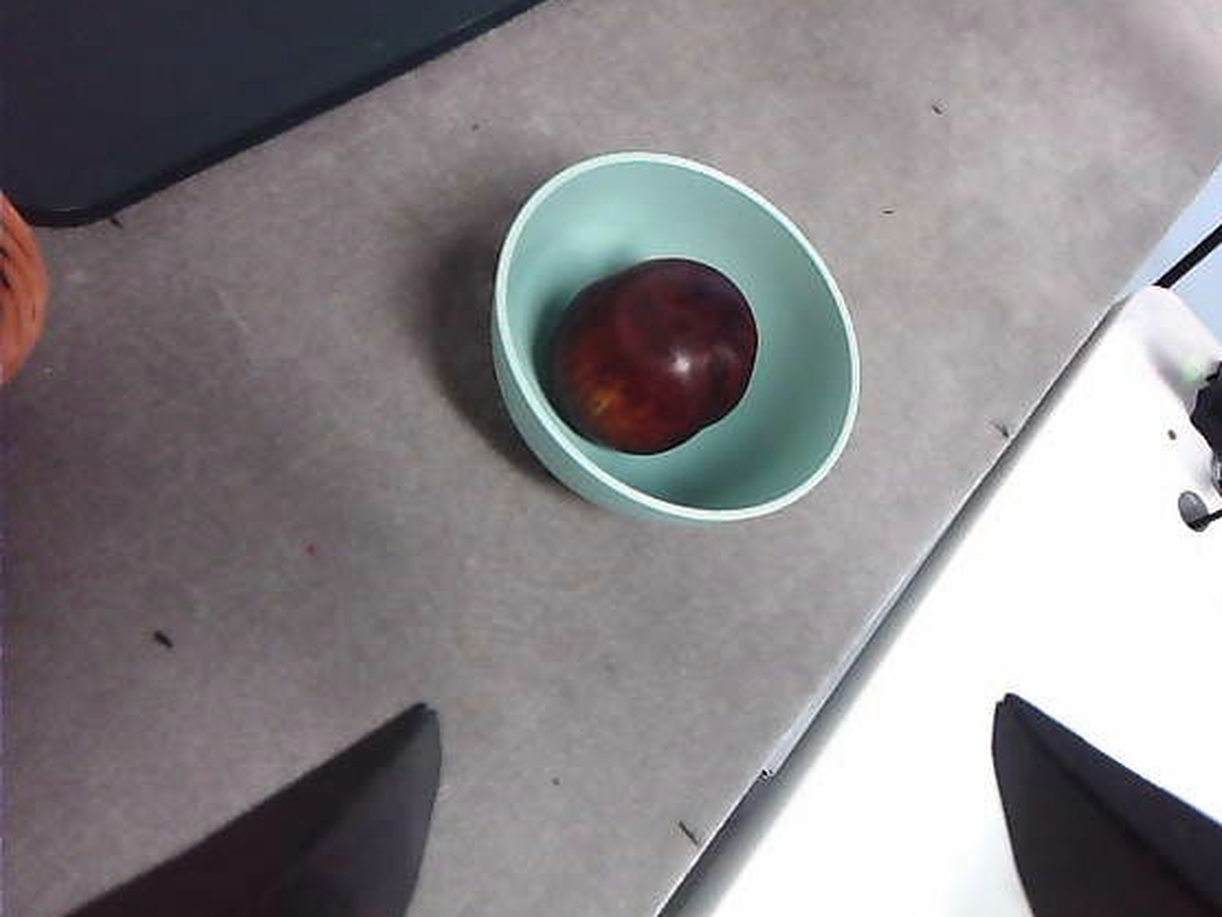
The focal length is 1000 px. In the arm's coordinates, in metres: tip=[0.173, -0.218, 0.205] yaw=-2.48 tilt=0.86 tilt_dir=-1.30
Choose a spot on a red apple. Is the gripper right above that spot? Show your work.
Red apple: pixel (656, 341)
Spot straight below the gripper: (452, 846)
Gap right in the picture: about 0.032 m
Gap up in the picture: about 0.134 m
Picture right, in the arm's axes = (cos(yaw), sin(yaw)) = (cos(-2.48), sin(-2.48)) = (-0.789, -0.614)
Picture up, in the arm's axes = (-sin(yaw), cos(yaw)) = (0.614, -0.789)
Move = gap right * picture right + gap up * picture up = 0.032 * (-0.789, -0.614) + 0.134 * (0.614, -0.789) = (0.057, -0.125) m
Goal = tip + move = (0.173, -0.218) + (0.057, -0.125) = (0.230, -0.343) m
Length of the move = sqrt(0.057^2 + (-0.125)^2) = 0.137 m
Lined up (within 0.02 m)? 0.137 >= 0.02, so no
